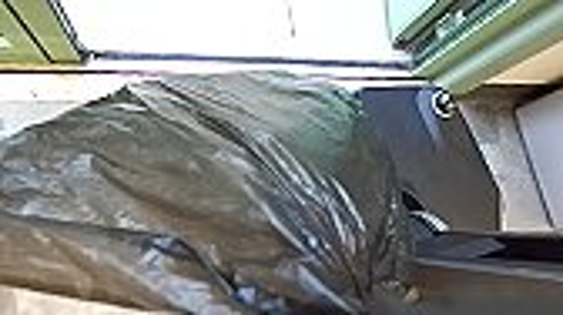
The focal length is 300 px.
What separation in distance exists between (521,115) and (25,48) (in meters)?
1.521

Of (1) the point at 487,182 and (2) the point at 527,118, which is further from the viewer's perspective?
(2) the point at 527,118

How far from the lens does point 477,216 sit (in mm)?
564

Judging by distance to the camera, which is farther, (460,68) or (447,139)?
(460,68)

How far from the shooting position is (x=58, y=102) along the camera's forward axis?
724 millimetres

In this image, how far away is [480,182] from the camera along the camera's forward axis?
1.947 ft

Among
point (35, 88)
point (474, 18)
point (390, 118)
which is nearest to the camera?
point (390, 118)

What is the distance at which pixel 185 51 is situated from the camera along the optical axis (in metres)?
0.913

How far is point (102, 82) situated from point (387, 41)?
2.976 ft

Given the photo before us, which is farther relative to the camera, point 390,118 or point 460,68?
point 460,68

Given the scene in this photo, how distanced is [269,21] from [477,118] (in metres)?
0.809

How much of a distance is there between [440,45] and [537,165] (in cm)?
56.1

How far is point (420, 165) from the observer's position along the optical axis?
1.849ft

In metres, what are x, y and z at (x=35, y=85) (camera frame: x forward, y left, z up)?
(0.695, 0.563, 0.165)

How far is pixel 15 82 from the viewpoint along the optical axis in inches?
26.91

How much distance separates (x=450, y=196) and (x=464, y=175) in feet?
0.194

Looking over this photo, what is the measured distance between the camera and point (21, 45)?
2.293 feet

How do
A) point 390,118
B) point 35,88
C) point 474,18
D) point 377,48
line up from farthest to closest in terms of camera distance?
point 377,48
point 474,18
point 35,88
point 390,118

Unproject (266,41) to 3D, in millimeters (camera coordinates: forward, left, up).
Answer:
(952, 47, 362)

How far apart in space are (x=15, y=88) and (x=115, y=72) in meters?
0.209

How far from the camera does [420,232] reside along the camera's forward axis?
40.1cm

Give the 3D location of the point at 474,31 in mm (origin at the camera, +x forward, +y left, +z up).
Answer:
(839, -532, 347)

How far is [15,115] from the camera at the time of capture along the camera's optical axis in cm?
67.0
